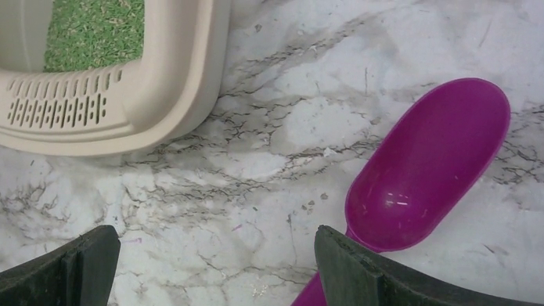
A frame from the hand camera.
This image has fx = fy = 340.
<question>In the image, is the scoop at pixel (431,158) down or up with respect to the litter box at pixel (102,111)?
A. up B. down</question>
<answer>B</answer>
<question>Which horizontal direction in the frame leads the scoop at pixel (431,158) to the litter box at pixel (102,111)?
A. left B. right</question>
<answer>A</answer>
<question>Would moving the gripper ahead by 6.2 centimetres carry its fingertips past the litter box at pixel (102,111)?
A. No B. Yes</question>
<answer>A</answer>
